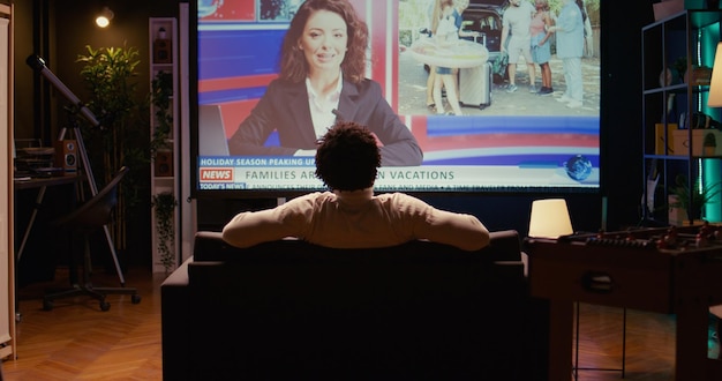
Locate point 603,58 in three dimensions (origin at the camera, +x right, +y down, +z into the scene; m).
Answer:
(1.51, -0.82, 5.43)

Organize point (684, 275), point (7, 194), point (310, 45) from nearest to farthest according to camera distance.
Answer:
point (684, 275) < point (7, 194) < point (310, 45)

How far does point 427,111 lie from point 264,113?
3.40ft

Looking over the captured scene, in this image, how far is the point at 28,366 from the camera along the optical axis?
414 centimetres

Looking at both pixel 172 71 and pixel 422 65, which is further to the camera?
pixel 172 71

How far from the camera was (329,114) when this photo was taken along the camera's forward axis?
18.3 ft

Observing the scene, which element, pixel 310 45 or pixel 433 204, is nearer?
pixel 310 45

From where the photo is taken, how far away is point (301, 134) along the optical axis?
18.3 feet

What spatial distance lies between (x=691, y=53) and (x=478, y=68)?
1.27 metres

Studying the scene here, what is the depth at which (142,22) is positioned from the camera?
701cm

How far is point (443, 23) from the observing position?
5.54 metres

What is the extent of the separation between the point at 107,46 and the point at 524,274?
5.11 metres

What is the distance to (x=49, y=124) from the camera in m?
6.85

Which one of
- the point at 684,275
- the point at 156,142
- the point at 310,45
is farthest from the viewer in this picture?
the point at 156,142

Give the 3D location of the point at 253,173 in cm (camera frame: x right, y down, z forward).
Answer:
(-68, -11, 555)

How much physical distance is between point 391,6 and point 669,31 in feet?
6.47

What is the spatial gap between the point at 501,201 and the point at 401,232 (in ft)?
13.0

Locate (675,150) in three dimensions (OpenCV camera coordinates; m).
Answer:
(1.95, -0.25, 5.42)

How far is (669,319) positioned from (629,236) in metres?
2.62

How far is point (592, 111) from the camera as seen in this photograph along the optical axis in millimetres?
5586

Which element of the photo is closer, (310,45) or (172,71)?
(310,45)

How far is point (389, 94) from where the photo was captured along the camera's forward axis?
5.58 m

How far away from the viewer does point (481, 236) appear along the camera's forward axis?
2.72m
